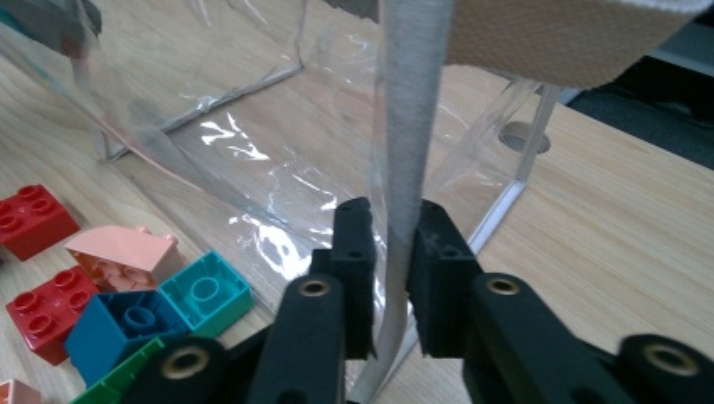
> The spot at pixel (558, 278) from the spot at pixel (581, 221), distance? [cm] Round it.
6
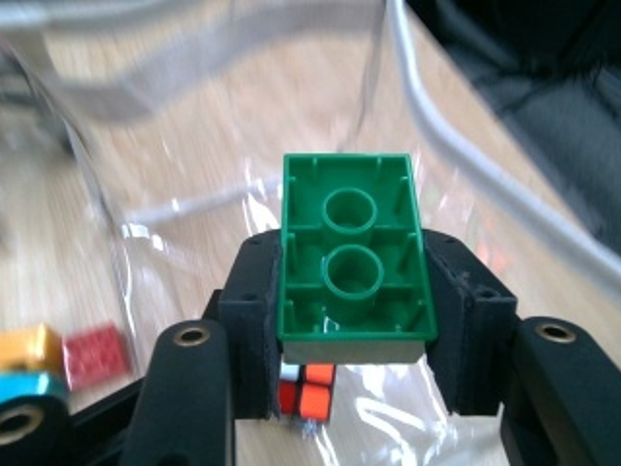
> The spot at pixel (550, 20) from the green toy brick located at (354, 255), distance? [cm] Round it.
159
